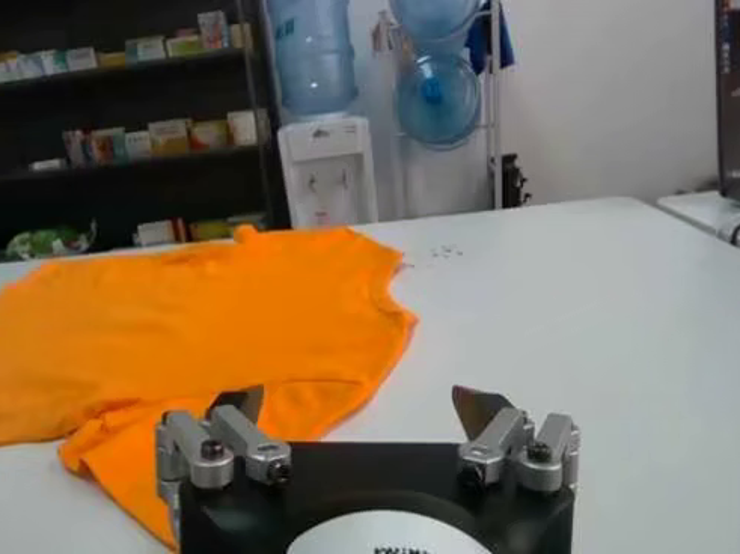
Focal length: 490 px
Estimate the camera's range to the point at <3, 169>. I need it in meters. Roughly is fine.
1.92 m or so.
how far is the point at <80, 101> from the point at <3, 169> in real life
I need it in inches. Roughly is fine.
I'd say 18 in.
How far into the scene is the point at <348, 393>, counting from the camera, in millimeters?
It's about 351 mm away.
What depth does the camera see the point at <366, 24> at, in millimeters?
Roughly 1710 mm from the viewpoint.
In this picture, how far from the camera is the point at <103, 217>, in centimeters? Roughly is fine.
200 cm, roughly.
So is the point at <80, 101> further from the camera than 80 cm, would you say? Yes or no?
Yes.
